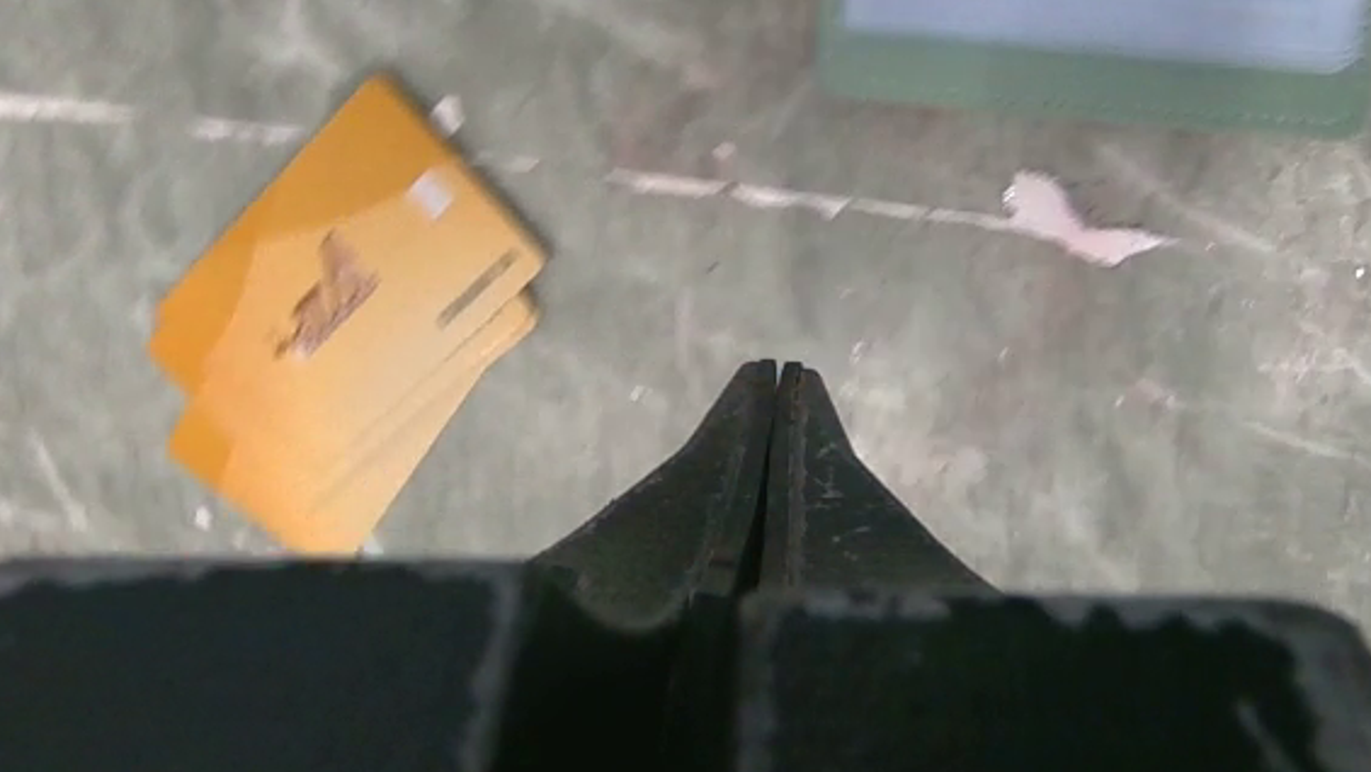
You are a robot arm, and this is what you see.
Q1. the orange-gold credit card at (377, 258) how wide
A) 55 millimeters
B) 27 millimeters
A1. A

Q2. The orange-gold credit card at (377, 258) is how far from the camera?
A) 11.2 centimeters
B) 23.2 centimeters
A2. B

